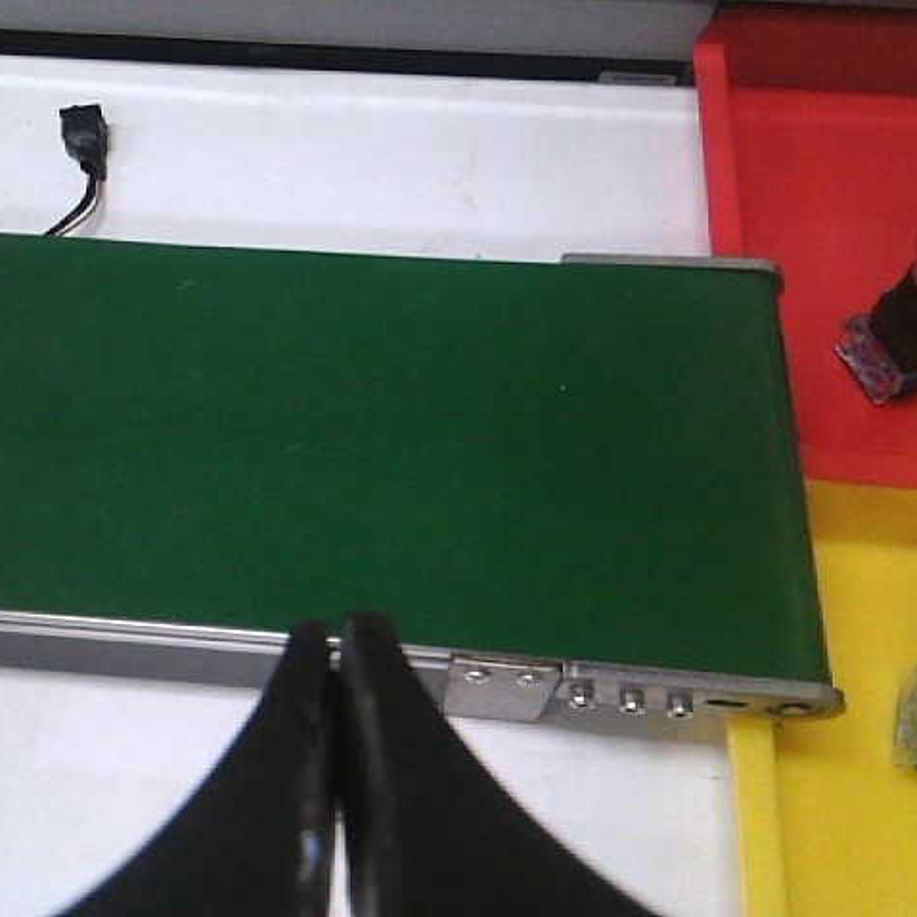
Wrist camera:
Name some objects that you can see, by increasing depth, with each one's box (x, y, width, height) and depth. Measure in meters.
black cable connector: [44, 103, 65, 132]; 0.468 m
black plastic part: [59, 103, 50, 77]; 0.470 m

